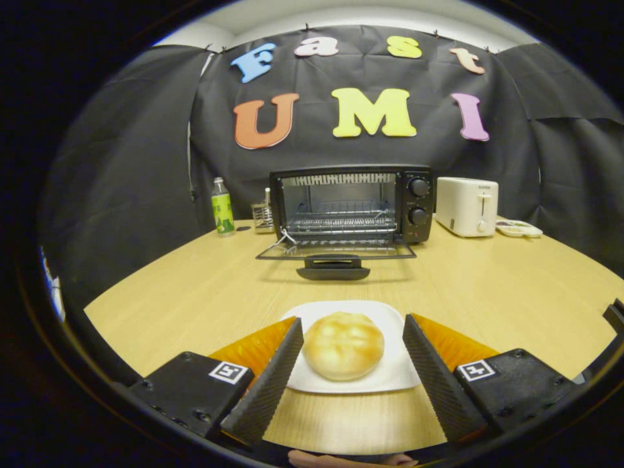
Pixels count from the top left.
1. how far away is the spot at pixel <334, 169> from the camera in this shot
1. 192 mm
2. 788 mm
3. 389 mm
3
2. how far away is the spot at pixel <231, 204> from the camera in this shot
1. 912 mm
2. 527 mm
1
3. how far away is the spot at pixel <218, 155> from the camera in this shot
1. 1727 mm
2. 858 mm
2
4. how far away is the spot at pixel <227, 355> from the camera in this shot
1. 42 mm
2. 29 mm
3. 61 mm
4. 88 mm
4
